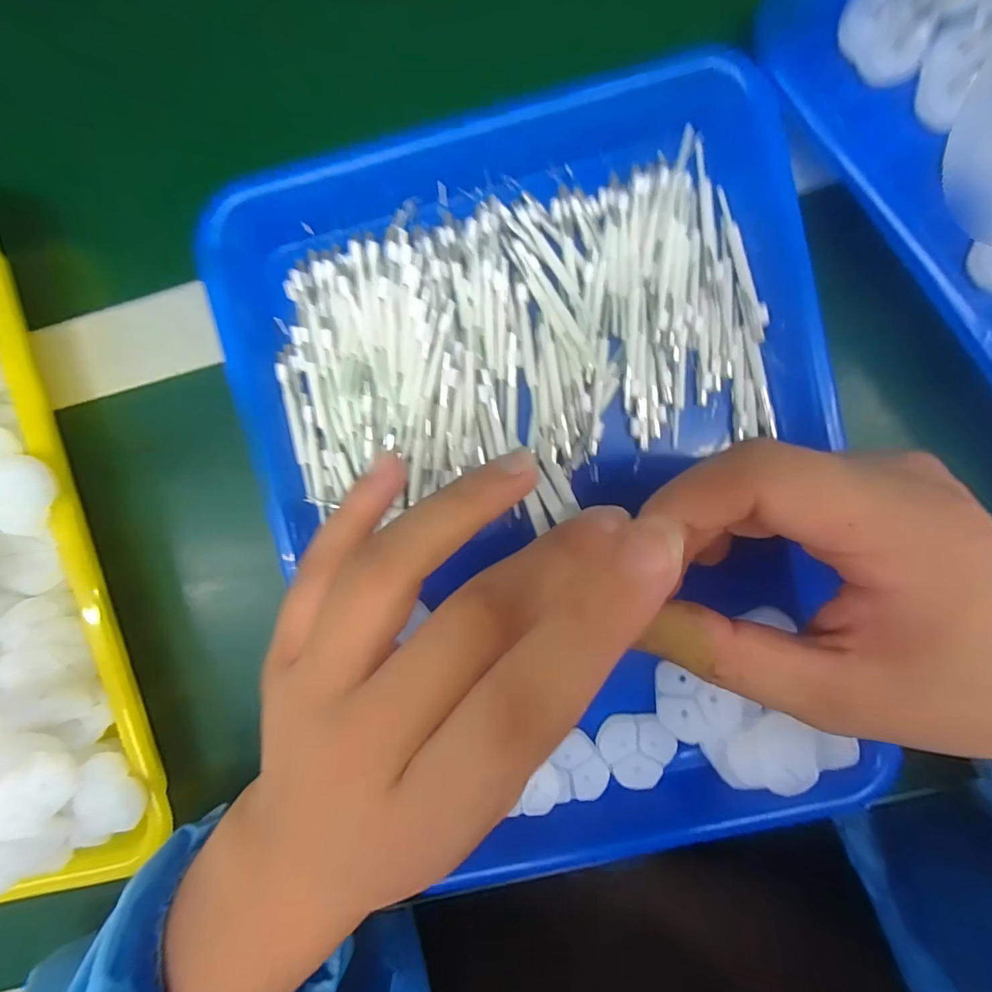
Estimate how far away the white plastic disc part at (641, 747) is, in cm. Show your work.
Edge pixels: (595, 744), (678, 744)
Actual size ≈ 4.0 cm
Apparent size = 678 - 595 = 83 px
Focal length ≈ 480 px
Depth = focal length · actual size / apparent size = 480 · 4.0 / 83 = 23.1 cm
